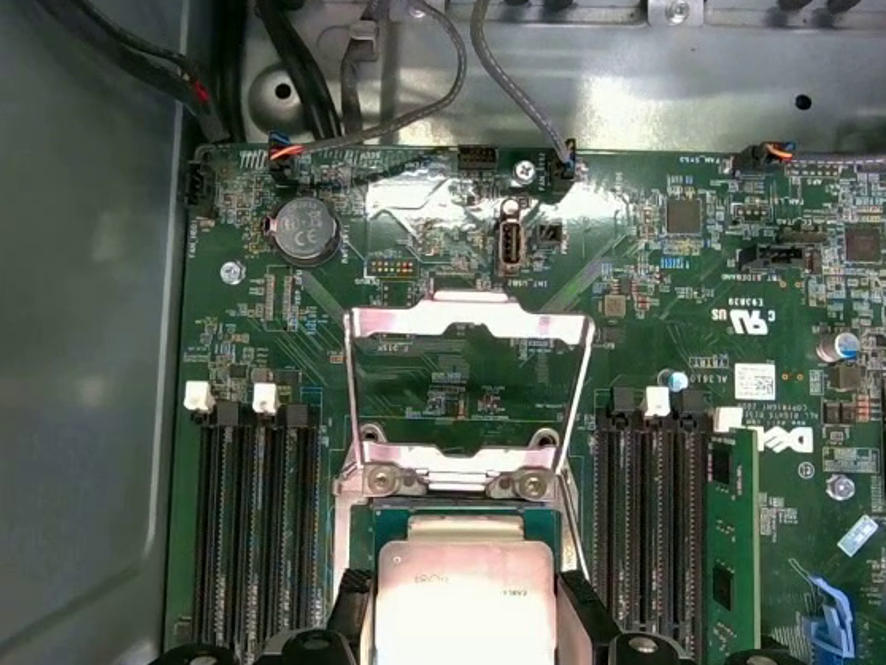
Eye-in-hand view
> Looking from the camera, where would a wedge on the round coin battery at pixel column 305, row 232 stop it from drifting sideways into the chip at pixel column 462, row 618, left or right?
right
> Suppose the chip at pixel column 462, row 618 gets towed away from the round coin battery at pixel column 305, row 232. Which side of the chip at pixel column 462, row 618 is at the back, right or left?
left
